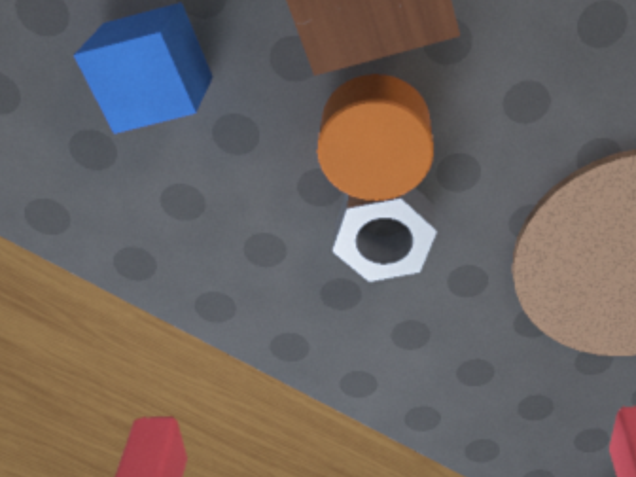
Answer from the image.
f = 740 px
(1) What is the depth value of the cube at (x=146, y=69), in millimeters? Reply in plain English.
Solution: The distance between the lens and the cube at (x=146, y=69) is 217 mm.
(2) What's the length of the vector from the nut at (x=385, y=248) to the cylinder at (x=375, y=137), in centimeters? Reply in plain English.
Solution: Taking depth into account, the nut at (x=385, y=248) and the cylinder at (x=375, y=137) are 5.5 cm apart.
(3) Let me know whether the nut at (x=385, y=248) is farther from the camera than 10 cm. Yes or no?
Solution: Yes.
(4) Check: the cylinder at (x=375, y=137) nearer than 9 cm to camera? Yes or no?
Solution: No.
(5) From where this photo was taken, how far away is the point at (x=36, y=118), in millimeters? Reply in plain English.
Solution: The z-distance from the camera to the point at (x=36, y=118) is 260 mm.
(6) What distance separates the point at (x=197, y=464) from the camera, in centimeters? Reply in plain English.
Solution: The distance from the camera to the point at (x=197, y=464) is 187.8 cm.
